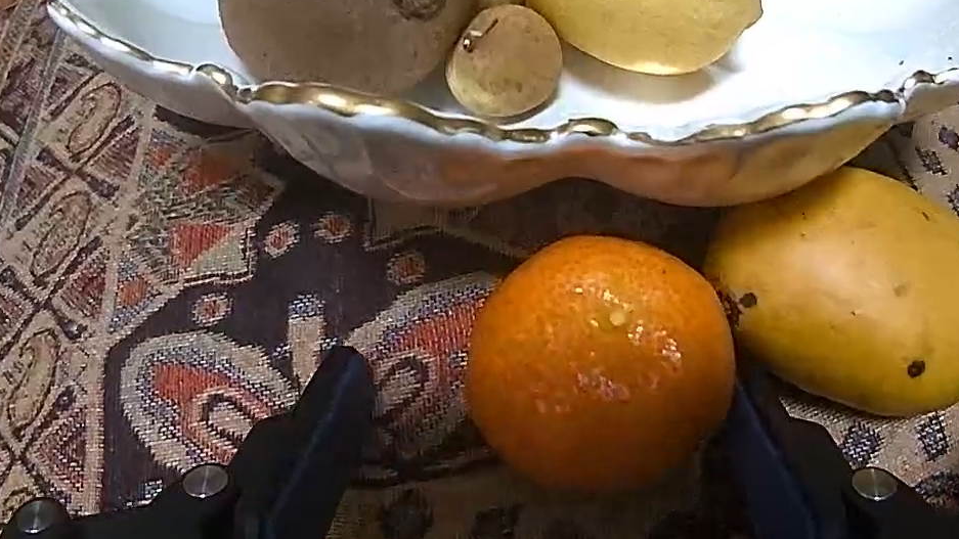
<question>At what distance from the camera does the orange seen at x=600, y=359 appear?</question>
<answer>0.091 m</answer>
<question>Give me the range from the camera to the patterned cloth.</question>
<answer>0.124 m</answer>
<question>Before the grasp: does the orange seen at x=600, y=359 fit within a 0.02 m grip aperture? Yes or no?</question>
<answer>no</answer>
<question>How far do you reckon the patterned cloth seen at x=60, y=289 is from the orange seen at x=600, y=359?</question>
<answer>0.134 m</answer>
